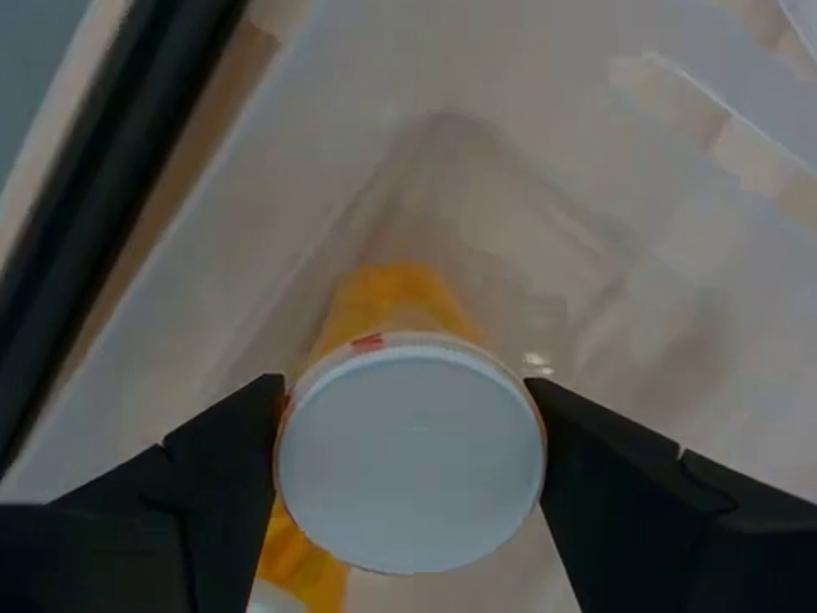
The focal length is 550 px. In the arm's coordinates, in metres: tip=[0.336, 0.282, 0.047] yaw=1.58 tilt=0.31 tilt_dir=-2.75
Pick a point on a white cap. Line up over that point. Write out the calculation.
White cap: at (409, 452)
Going straight down, the gripper lands at: (414, 407)
Gap right in the picture ≈ 0.000 m
Gap up in the picture ≈ -0.004 m
Picture right, in the arm's axes = (cos(yaw), sin(yaw)) = (cos(1.58), sin(1.58)) = (-0.009, 1.000)
Picture up, in the arm's axes = (-sin(yaw), cos(yaw)) = (-1.000, -0.009)
Move = gap right × picture right + gap up × picture up = 0.000 × (-0.009, 1.000) + (-0.004) × (-1.000, -0.009) = (0.004, 0.000) m
New position = tip + move = (0.336, 0.282) + (0.004, 0.000) = (0.340, 0.282) m
Length of the move = √(0.004² + 0.000²) = 0.004 m
Lined up before moving (within 0.02 m)? 0.004 < 0.02, so yes
